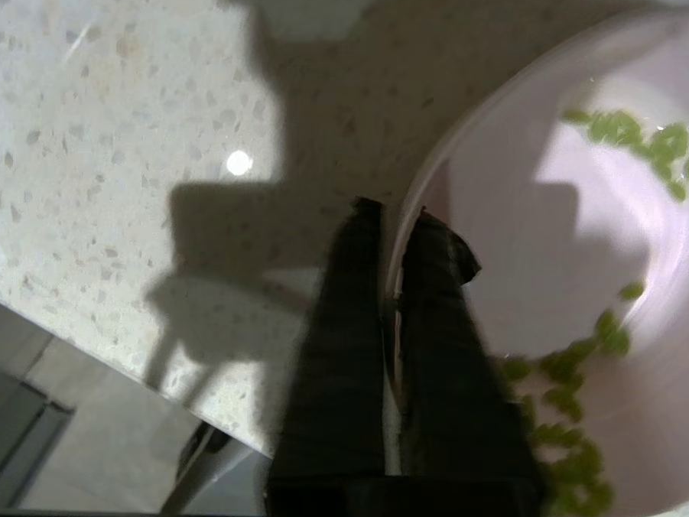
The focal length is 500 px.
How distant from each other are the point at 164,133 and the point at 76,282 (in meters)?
0.048

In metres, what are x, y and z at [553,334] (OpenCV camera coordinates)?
(0.064, 0.023, 0.156)

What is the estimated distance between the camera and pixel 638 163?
0.138 metres

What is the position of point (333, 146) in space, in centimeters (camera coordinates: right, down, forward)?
(-0.3, -2.8, 12.9)

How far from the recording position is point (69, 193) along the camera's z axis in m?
0.127

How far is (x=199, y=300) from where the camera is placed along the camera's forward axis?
5.54 inches

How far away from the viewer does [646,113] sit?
0.131m

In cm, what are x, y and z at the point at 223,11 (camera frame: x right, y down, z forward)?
(-2.8, -5.7, 11.6)

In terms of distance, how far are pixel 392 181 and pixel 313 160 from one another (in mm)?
21

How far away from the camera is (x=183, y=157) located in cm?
12.7

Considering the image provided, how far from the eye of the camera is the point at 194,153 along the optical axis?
0.126 meters

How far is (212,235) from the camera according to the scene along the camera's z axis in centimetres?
13.4

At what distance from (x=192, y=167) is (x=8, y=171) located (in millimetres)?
45

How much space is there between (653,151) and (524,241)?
0.040m

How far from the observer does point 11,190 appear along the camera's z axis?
0.412ft

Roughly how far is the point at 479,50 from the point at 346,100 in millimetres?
34

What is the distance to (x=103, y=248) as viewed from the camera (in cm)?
13.3
